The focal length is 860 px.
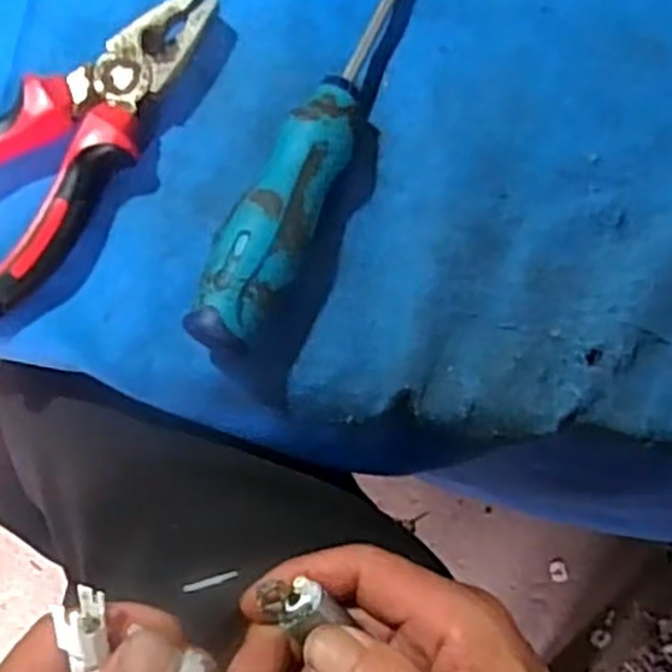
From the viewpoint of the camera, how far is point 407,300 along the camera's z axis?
32.7 centimetres

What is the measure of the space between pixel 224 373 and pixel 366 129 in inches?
4.32

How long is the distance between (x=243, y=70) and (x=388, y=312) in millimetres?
110

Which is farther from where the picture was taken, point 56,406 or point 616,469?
point 616,469

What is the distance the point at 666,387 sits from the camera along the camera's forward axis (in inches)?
12.94

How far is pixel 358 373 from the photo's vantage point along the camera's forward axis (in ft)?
1.060

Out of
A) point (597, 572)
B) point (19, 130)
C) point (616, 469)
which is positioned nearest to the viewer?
point (19, 130)

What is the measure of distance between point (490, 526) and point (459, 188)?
67.6cm

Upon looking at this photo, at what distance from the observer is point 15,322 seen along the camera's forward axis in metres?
0.319

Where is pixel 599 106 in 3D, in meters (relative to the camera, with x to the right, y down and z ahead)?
(0.100, -0.087, 0.352)

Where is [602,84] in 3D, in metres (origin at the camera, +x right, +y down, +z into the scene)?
(0.102, -0.096, 0.355)

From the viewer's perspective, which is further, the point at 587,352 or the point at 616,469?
the point at 616,469

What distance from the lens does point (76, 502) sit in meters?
0.342

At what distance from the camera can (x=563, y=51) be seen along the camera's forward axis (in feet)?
1.166

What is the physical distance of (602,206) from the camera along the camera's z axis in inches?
13.50

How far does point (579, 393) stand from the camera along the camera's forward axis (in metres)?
0.321

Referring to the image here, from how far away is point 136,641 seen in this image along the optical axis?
0.967 ft

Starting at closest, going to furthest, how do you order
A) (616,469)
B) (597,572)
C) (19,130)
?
(19,130) < (616,469) < (597,572)

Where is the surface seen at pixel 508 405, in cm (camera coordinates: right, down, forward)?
(6.4, 2.7, 32.7)

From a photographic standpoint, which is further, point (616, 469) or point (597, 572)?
point (597, 572)

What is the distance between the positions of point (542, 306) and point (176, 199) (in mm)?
145

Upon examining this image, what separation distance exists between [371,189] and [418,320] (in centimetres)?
5.4

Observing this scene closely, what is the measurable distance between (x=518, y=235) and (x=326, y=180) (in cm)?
7.9
